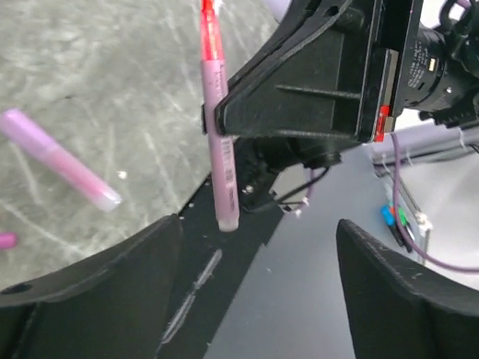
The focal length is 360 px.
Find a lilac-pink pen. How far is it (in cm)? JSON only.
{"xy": [14, 124], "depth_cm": 29.3}
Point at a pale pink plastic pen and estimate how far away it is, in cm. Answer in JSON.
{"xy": [215, 86], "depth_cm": 15.3}
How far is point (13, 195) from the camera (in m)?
0.296
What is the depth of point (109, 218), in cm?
35.1
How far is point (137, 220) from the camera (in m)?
0.371
